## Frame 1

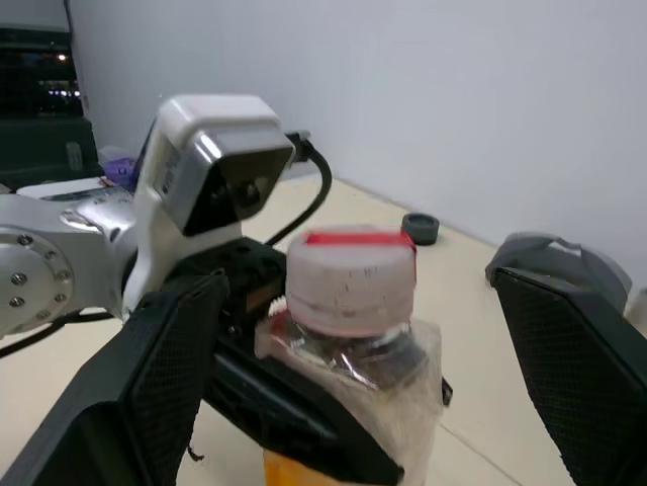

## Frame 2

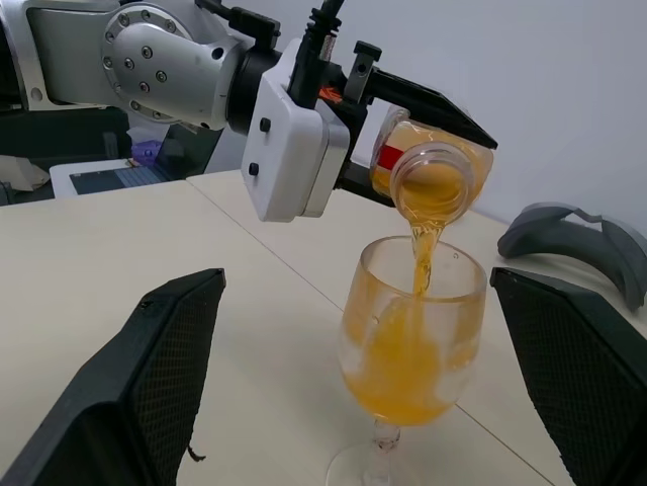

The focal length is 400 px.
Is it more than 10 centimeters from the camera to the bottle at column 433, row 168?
Yes.

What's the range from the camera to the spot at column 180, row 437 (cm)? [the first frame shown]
Approx. 7.3 centimeters.

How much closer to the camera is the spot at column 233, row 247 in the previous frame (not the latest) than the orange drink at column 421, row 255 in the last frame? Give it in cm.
3.8 centimeters.

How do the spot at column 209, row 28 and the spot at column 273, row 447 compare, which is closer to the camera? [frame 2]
The spot at column 209, row 28.

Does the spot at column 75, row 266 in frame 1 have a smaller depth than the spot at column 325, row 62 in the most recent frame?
No.

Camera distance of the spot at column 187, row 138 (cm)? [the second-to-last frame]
Approx. 11.7 centimeters.

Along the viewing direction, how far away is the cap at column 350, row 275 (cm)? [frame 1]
Approx. 9.8 centimeters.

